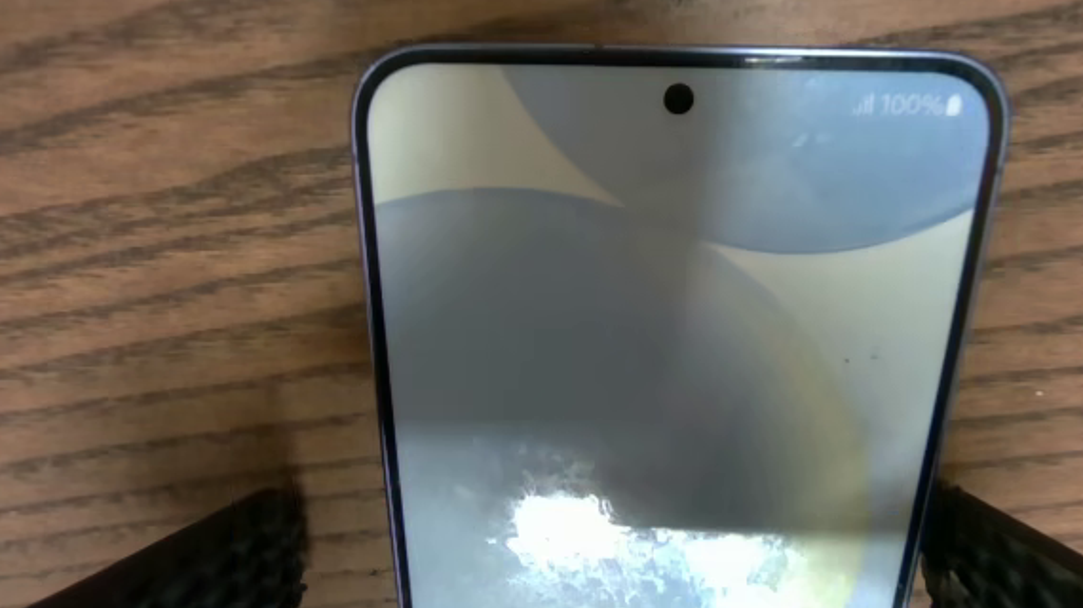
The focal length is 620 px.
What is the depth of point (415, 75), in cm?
7.5
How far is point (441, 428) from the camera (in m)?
0.088
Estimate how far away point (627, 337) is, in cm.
8.3
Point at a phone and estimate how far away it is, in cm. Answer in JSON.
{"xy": [673, 223], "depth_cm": 7.9}
